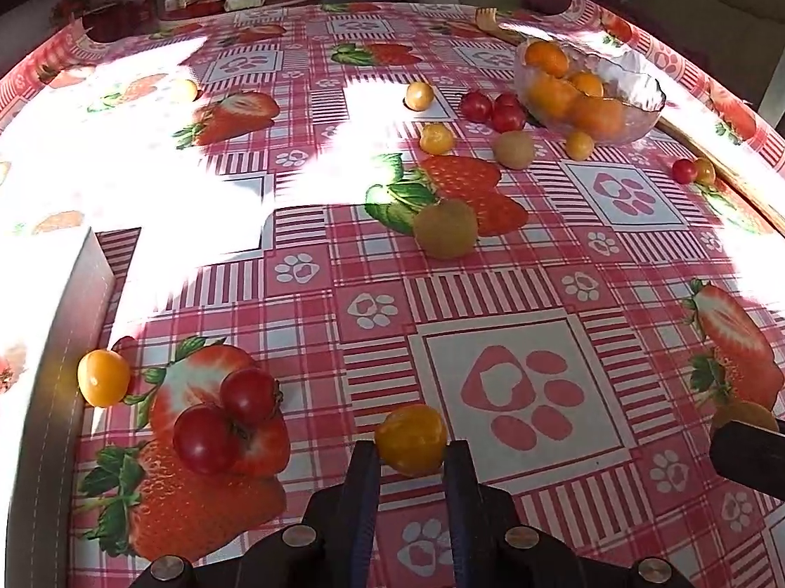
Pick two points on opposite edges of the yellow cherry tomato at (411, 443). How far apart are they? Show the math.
Physical span ≈ 2.1 cm
Edges: (404, 405), (419, 477)
Apparent span = √((419 - 404)² + (477 - 405)²) = 74 px
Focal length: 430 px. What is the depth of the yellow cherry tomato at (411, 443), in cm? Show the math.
Depth = focal length × physical span / apparent span = 430 × 2.1 / 74 = 12.2 cm
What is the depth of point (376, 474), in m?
0.108
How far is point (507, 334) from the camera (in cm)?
17.1
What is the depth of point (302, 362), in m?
0.155
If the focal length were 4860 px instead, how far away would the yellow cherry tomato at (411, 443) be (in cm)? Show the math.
Depth = focal length × physical span / apparent span = 4860 × 2.1 / 74 = 137.9 cm
